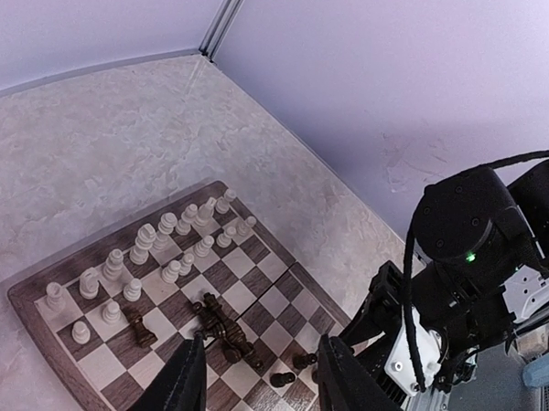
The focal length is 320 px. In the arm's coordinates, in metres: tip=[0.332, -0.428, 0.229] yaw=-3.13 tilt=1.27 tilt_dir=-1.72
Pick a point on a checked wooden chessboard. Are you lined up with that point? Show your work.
Checked wooden chessboard: at (284, 310)
Going straight down, the gripper lands at: (146, 403)
Offset right in the image ≈ 0.130 m
Offset up in the image ≈ 0.113 m
Image right, in the arm's axes = (cos(yaw), sin(yaw)) = (cos(-3.13), sin(-3.13)) = (-1.000, -0.012)
Image up, in the arm's axes = (-sin(yaw), cos(yaw)) = (0.012, -1.000)
Move = offset right * image right + offset up * image up = 0.130 * (-1.000, -0.012) + 0.113 * (0.012, -1.000) = (-0.129, -0.115) m
Target = tip + move = (0.332, -0.428) + (-0.129, -0.115) = (0.203, -0.543) m
Length of the move = sqrt((-0.129)^2 + (-0.115)^2) = 0.173 m
Lined up (within 0.02 m)? 0.173 >= 0.02, so no
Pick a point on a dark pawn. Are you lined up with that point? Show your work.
Dark pawn: at (279, 379)
Going straight down, the gripper lands at: (146, 403)
Offset right in the image ≈ 0.114 m
Offset up in the image ≈ 0.033 m
Image right, in the arm's axes = (cos(yaw), sin(yaw)) = (cos(-3.13), sin(-3.13)) = (-1.000, -0.012)
Image up, in the arm's axes = (-sin(yaw), cos(yaw)) = (0.012, -1.000)
Move = offset right * image right + offset up * image up = 0.114 * (-1.000, -0.012) + 0.033 * (0.012, -1.000) = (-0.114, -0.034) m
Target = tip + move = (0.332, -0.428) + (-0.114, -0.034) = (0.218, -0.462) m
Length of the move = sqrt((-0.114)^2 + (-0.034)^2) = 0.119 m
Lined up (within 0.02 m)? 0.119 >= 0.02, so no
